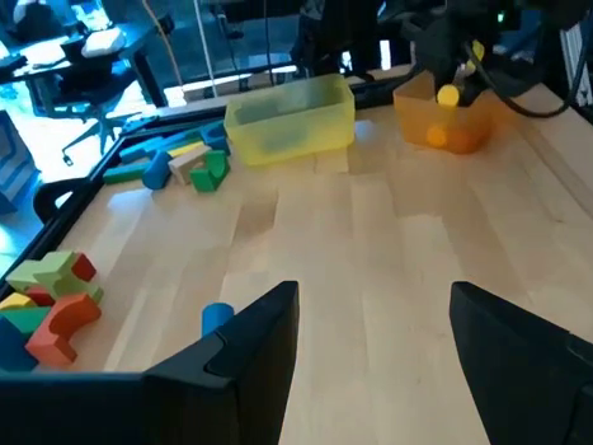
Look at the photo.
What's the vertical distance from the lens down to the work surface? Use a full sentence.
The camera is 284 millimetres above the work surface.
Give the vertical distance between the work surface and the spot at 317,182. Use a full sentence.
Relative to the work surface, the height of the spot at 317,182 is 0 millimetres.
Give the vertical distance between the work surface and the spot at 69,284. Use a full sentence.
Measured up from the work surface, the spot at 69,284 is at 31 millimetres.
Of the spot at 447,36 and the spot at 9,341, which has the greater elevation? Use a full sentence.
The one that's higher is the spot at 447,36.
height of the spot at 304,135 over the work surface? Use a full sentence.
Measured up from the work surface, the spot at 304,135 is at 34 millimetres.
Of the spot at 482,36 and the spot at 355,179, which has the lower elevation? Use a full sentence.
The one that's lower is the spot at 355,179.
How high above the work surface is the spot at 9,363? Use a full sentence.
The spot at 9,363 is 20 millimetres above the work surface.
